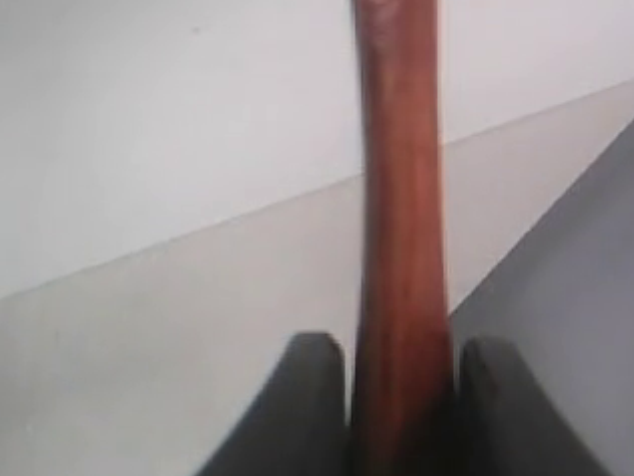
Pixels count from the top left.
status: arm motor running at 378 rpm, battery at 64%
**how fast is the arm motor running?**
the arm motor is running at 378 rpm.

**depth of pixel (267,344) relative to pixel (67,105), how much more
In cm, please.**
41.1 centimetres

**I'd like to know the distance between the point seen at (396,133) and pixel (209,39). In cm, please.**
24.9 centimetres

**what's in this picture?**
a long reddish-brown stick-like object is held between two dark gripper fingers, with plain white and grey surfaces behind it.

